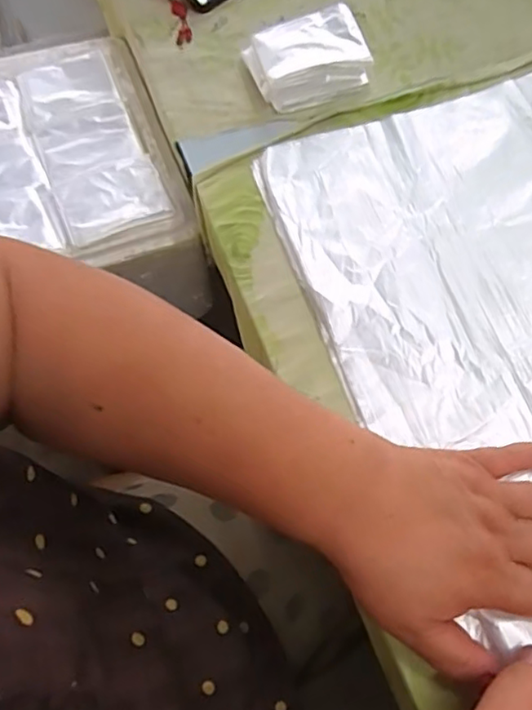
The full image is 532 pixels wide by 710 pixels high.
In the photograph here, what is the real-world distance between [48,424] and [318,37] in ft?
1.235

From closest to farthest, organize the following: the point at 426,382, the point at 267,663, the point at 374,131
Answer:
1. the point at 426,382
2. the point at 267,663
3. the point at 374,131

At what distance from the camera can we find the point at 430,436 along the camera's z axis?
0.376 meters

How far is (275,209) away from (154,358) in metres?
0.200

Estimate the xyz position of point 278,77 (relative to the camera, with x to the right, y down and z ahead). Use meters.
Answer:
(0.013, -0.224, 0.479)

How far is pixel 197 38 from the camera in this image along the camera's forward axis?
1.771 ft

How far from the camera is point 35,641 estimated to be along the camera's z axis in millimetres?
235

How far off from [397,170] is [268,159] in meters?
0.101

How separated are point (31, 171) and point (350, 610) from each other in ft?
1.483

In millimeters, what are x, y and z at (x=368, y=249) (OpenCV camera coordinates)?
(77, -78, 435)

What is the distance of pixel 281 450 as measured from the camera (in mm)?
304

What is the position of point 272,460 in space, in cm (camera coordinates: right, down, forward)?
(0.5, 5.1, 30.4)

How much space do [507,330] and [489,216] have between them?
9.5 cm

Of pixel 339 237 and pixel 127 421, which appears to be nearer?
pixel 127 421

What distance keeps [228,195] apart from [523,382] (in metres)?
0.257

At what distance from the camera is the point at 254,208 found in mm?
463

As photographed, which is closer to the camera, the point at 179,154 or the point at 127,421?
the point at 127,421

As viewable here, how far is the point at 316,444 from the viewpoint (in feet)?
1.003

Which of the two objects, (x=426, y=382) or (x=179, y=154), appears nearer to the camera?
(x=426, y=382)

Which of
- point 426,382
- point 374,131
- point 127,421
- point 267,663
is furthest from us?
point 374,131

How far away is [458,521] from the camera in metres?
0.316

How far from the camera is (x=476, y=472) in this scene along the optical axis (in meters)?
0.342

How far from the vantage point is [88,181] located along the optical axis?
52.8cm
